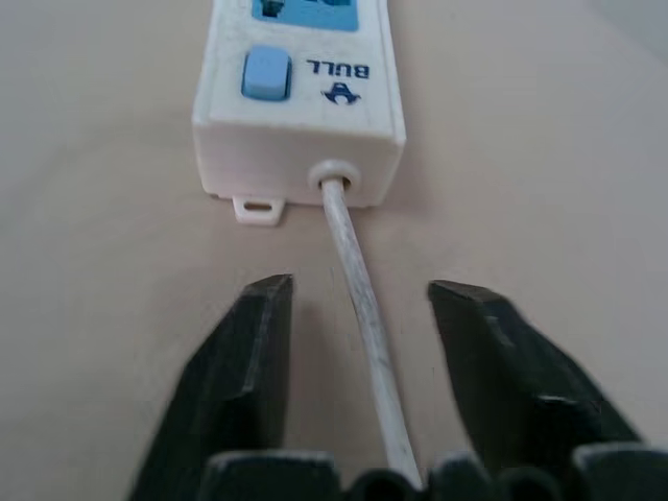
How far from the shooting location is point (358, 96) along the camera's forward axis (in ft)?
0.422

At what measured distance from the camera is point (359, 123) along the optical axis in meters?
0.123

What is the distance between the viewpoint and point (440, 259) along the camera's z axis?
156 mm

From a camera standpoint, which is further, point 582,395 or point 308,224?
point 308,224

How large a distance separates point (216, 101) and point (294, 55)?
32 millimetres

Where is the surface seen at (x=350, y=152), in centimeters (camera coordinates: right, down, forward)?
(0.7, -3.0, 12.7)

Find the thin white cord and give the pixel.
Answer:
[359, 296]

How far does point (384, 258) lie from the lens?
0.494 ft

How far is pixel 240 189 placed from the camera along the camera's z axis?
13.5 centimetres

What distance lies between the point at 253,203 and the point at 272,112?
0.034m

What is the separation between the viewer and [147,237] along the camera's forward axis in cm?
13.8

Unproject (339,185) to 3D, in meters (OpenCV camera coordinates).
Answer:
(0.004, -0.021, 0.136)

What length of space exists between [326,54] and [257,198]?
52 mm

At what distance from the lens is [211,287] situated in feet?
0.440

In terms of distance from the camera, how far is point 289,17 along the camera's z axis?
139 mm

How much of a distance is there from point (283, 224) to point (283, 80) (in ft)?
0.166

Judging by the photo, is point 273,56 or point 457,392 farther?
point 273,56
